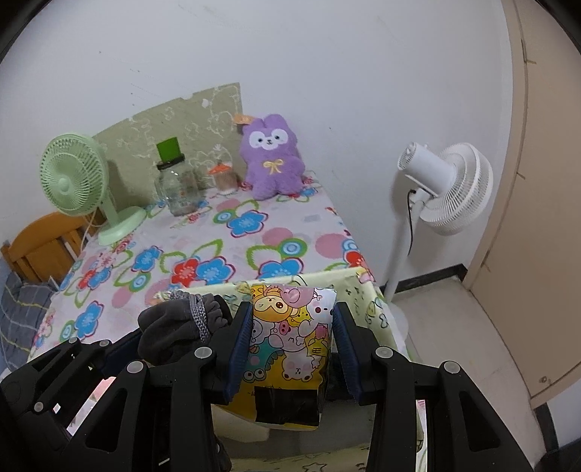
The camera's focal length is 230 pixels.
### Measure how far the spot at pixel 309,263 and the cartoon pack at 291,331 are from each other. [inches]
9.3in

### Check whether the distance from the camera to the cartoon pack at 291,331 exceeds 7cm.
yes

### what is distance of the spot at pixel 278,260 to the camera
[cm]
35.5cm

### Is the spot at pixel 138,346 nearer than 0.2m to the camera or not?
yes

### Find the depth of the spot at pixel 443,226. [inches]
20.5in

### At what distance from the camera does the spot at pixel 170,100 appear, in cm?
47.8cm

